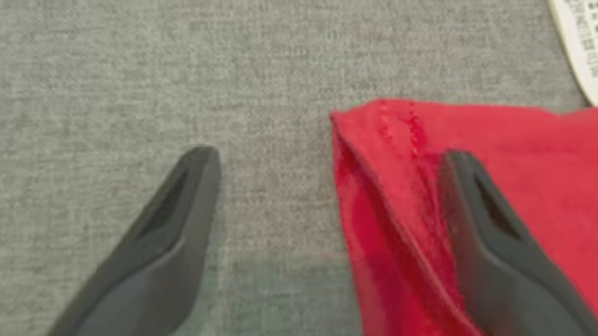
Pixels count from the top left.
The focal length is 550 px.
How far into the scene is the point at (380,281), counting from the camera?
Roughly 4.2 inches
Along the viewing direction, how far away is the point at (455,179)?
Roughly 3.8 inches
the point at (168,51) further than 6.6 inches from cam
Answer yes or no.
No
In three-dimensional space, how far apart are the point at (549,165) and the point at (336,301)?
Roughly 2.0 inches
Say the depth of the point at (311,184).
Roughly 4.4 inches
